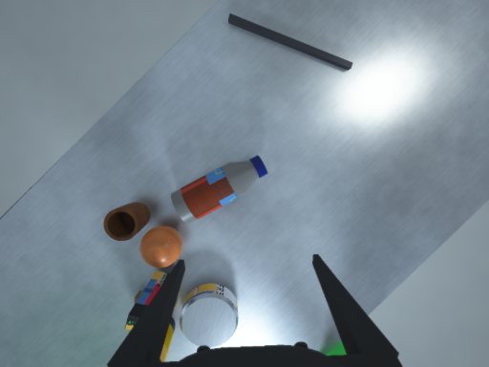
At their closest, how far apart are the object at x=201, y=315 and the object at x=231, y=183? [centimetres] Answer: 10.3 cm.
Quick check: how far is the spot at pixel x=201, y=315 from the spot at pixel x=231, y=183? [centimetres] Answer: 19.6 cm.
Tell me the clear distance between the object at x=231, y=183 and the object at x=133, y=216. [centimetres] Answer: 4.7 cm.
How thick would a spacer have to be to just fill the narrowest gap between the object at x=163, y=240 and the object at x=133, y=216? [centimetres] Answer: 0.8 cm.
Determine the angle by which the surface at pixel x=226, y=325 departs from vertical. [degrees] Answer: 90°.
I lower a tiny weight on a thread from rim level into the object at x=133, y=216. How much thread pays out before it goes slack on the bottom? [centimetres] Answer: 4.4 cm.
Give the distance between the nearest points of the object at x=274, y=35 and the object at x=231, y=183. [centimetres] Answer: 16.4 cm.
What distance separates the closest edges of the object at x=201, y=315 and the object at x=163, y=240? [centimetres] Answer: 5.9 cm.
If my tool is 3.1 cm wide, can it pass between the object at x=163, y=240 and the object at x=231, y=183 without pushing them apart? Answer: No.
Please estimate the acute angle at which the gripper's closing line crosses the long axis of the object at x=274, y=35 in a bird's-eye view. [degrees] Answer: 21°.
